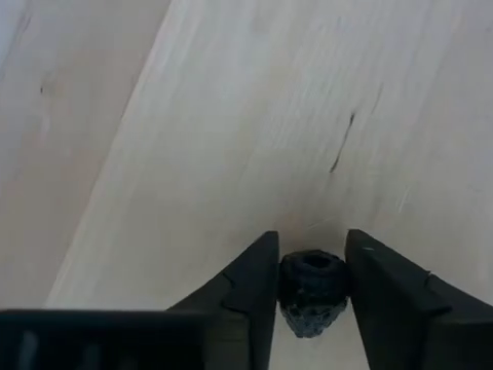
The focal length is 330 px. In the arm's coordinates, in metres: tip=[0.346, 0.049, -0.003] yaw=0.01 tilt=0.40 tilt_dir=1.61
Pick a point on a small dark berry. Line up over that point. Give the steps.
Small dark berry: pixel (312, 288)
Spot straight below the gripper: (303, 246)
Gap right in the picture ≈ 0.001 m
Gap up in the picture ≈ -0.008 m
Picture right, in the arm's axes = (cos(yaw), sin(yaw)) = (cos(0.01), sin(0.01)) = (1.000, 0.010)
Picture up, in the arm's axes = (-sin(yaw), cos(yaw)) = (-0.010, 1.000)
Move = gap right × picture right + gap up × picture up = 0.001 × (1.000, 0.010) + (-0.008) × (-0.010, 1.000) = (0.001, -0.008) m
Target = tip + move = (0.346, 0.049) + (0.001, -0.008) = (0.347, 0.041) m
Length of the move = √(0.001² + (-0.008)²) = 0.008 m
Already lined up (within 0.02 m)? 0.008 < 0.02, so yes
